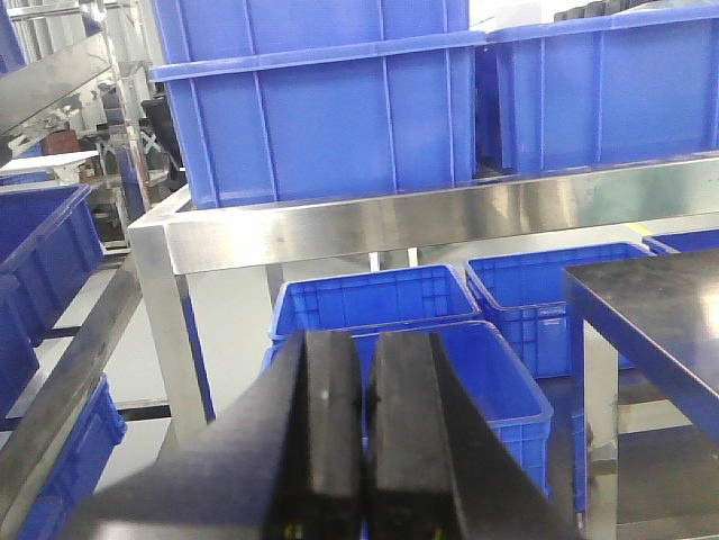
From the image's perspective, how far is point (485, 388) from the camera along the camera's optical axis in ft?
3.456

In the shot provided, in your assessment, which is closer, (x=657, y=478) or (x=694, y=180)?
(x=694, y=180)

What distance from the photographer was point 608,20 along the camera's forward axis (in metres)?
0.596

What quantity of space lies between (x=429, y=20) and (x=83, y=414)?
3.360 feet

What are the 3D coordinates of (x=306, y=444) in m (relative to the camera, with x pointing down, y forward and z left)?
(0.031, 0.086, 0.006)

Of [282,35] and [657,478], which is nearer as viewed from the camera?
[282,35]

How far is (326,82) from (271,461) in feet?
1.840

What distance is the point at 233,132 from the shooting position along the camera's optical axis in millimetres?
609

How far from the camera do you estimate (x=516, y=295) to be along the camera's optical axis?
4.754ft

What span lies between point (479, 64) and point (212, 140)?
1.180ft

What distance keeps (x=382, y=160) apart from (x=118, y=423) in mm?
1037

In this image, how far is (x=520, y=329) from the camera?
1.150 m

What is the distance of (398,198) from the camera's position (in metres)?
0.580

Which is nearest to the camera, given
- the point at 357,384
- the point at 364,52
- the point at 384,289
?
the point at 357,384

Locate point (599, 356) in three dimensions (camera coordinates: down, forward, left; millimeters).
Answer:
(124, 616, -279)

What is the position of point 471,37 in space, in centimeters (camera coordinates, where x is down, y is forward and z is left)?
(-21.4, 57.7, -12.9)

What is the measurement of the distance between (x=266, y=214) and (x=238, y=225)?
32 mm

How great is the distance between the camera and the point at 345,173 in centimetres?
62.4

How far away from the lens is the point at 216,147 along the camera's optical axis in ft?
2.019

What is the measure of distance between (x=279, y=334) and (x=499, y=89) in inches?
26.75

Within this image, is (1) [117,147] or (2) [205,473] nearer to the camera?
(2) [205,473]

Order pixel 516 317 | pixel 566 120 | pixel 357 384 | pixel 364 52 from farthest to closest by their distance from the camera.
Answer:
pixel 516 317 → pixel 566 120 → pixel 364 52 → pixel 357 384

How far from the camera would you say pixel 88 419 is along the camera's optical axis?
1.165 metres
